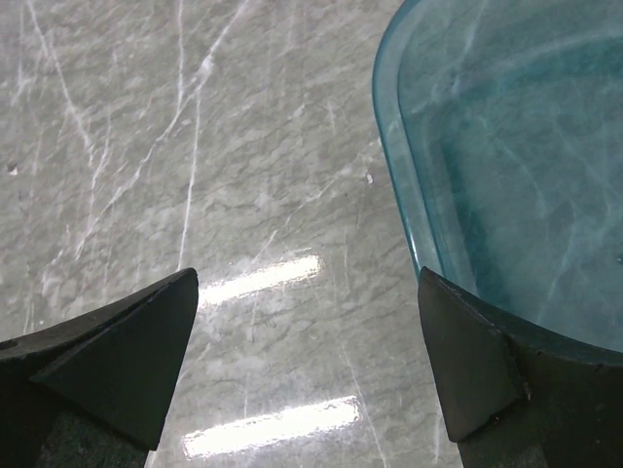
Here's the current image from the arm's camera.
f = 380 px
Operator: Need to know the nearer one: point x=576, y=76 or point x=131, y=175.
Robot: point x=576, y=76
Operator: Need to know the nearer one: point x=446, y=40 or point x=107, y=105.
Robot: point x=446, y=40
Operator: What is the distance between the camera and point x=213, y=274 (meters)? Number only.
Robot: 0.313
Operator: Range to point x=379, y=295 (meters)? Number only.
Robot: 0.277
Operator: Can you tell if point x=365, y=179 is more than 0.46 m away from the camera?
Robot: no
